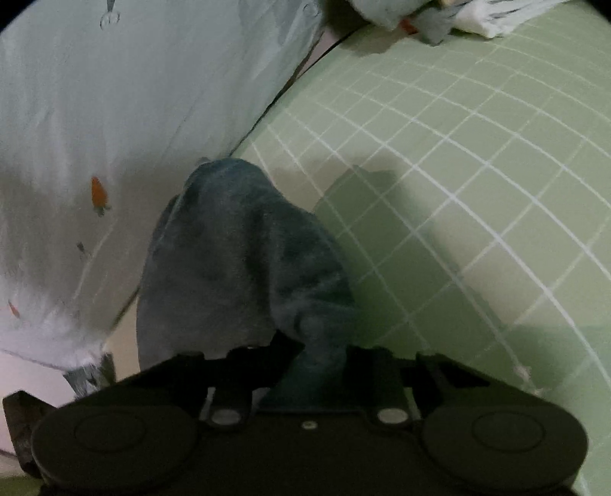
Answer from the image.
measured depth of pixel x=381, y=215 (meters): 0.210
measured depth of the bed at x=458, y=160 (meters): 0.179
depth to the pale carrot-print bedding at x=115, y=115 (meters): 0.273
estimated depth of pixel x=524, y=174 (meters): 0.142
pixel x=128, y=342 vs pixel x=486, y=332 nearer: pixel x=486, y=332
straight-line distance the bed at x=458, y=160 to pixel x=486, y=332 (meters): 0.123
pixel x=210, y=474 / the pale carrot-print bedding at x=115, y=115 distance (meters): 0.414
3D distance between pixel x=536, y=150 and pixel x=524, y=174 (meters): 0.025
